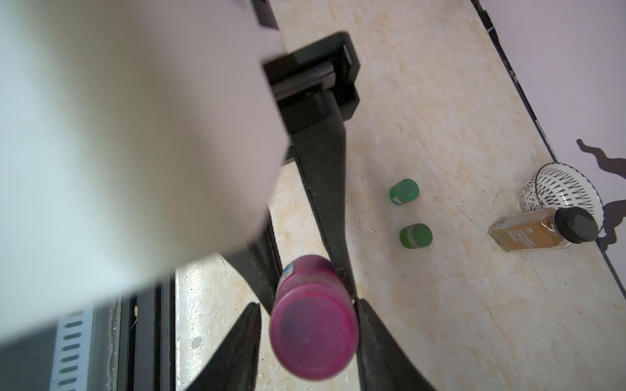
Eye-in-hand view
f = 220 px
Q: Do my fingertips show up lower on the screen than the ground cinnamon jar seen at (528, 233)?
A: yes
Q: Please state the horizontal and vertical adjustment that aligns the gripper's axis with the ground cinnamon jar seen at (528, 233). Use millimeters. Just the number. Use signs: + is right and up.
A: 320, -109
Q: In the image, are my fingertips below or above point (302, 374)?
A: above
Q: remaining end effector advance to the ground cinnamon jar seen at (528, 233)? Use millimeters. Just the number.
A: 196
